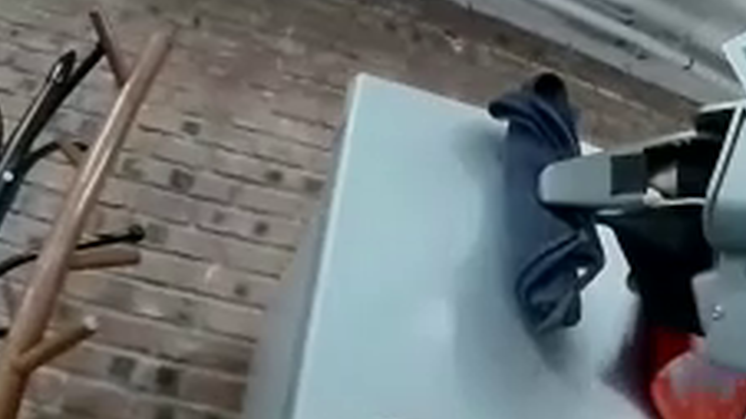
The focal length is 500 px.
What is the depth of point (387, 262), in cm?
26.9
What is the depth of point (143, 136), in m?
0.91
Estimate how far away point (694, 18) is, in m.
1.37
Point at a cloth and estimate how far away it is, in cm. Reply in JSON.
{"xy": [552, 249], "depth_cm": 26.2}
